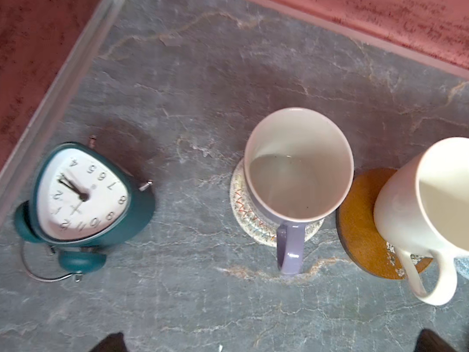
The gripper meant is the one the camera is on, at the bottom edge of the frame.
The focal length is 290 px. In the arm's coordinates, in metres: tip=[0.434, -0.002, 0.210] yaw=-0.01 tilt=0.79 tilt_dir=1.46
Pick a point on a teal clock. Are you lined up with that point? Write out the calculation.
Teal clock: pixel (82, 196)
Spot straight below the gripper: (249, 302)
Gap right in the image ≈ -0.144 m
Gap up in the image ≈ 0.082 m
Image right, in the arm's axes = (cos(yaw), sin(yaw)) = (cos(-0.01), sin(-0.01)) = (1.000, -0.010)
Image up, in the arm's axes = (-sin(yaw), cos(yaw)) = (0.010, 1.000)
Move = gap right × image right + gap up × image up = -0.144 × (1.000, -0.010) + 0.082 × (0.010, 1.000) = (-0.143, 0.083) m
Target = tip + move = (0.434, -0.002) + (-0.143, 0.083) = (0.291, 0.081) m
Length of the move = √((-0.143)² + 0.083²) = 0.165 m
Lined up (within 0.02 m)? 0.165 ≥ 0.02, so no
